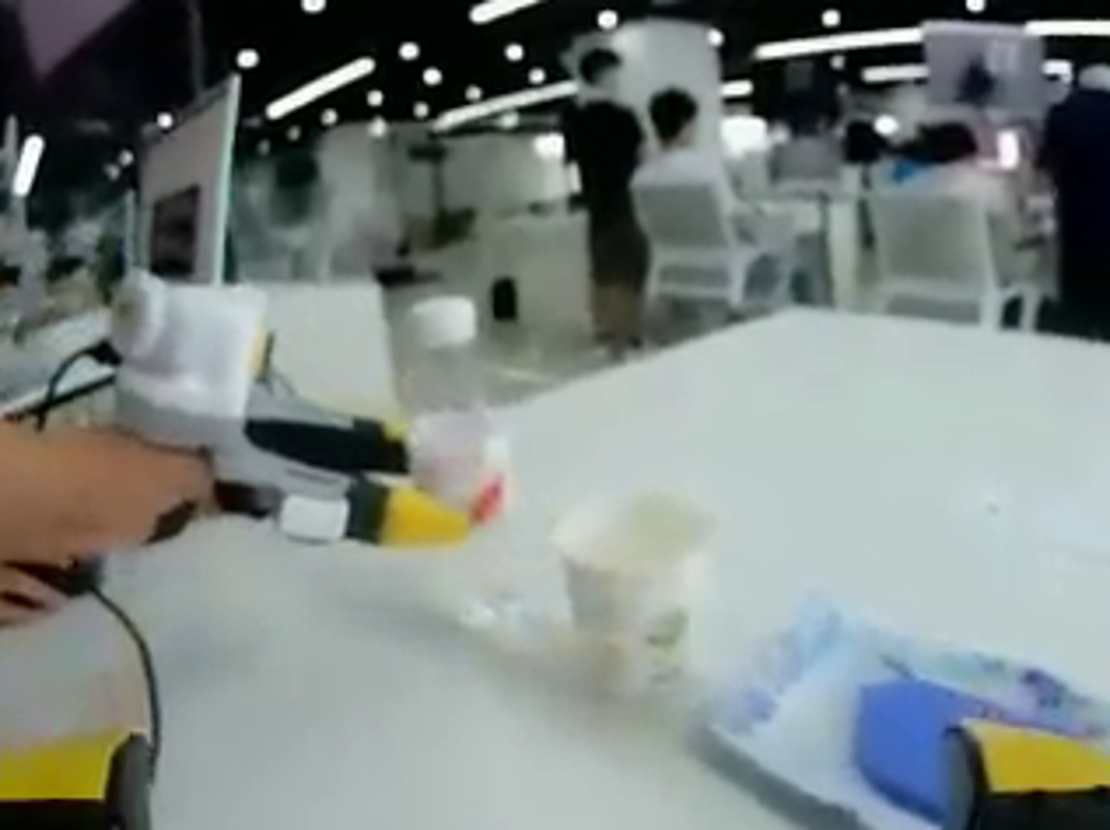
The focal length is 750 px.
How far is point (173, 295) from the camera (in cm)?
29.1
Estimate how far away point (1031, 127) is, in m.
2.566
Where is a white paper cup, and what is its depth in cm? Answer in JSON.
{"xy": [628, 572], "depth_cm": 29.5}
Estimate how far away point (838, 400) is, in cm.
70.1
